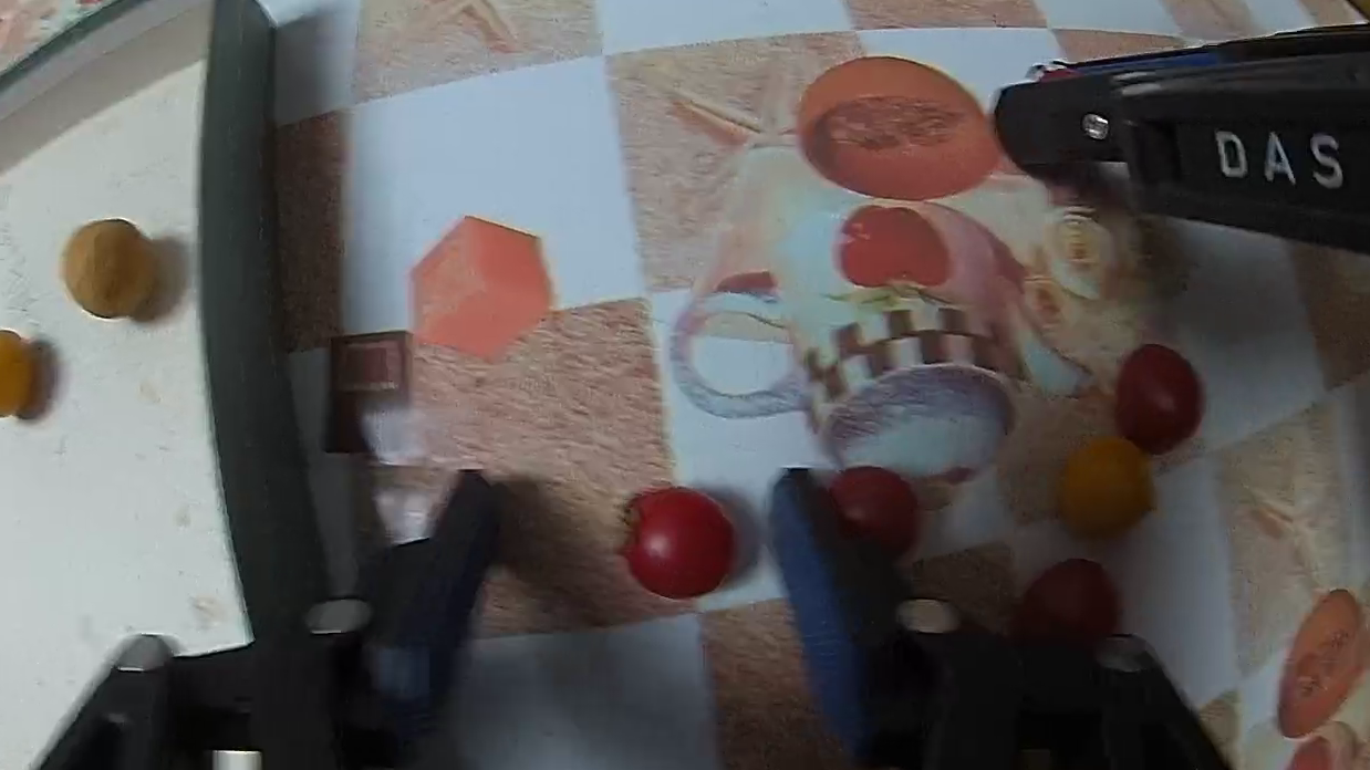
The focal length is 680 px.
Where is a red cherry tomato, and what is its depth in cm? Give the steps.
Position in the image: (682, 539)
Opposite edges: (629, 535), (734, 552)
Apparent span = sqrt((734 - 629)**2 + (552 - 535)**2) = 106 px
Actual span ~ 1.8 cm
Depth = focal length * actual span / apparent span = 680 * 1.8 / 106 = 11.5 cm
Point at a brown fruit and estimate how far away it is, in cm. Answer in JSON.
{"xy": [111, 259], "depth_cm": 12.2}
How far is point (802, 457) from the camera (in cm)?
12.7
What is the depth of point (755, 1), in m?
0.165
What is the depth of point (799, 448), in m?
0.128
